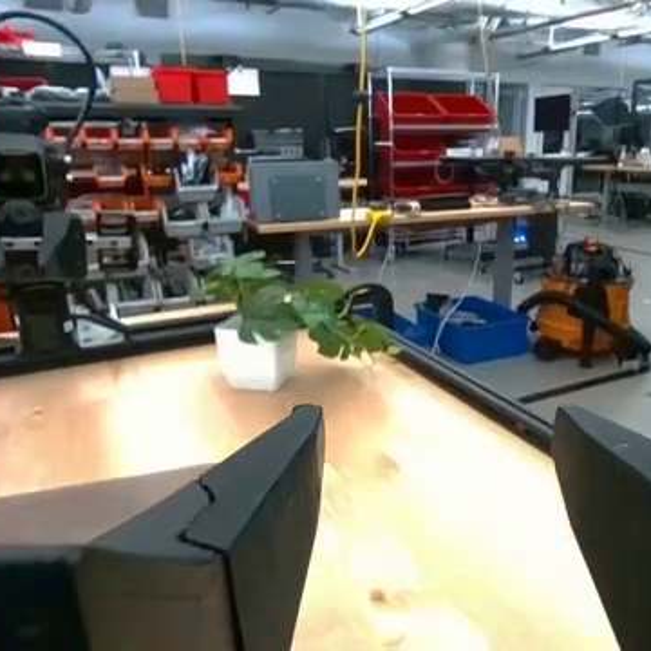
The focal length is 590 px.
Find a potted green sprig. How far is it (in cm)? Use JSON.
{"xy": [283, 308], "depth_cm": 53.2}
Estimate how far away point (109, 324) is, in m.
0.721
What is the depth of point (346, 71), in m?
4.730
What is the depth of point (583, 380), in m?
2.606
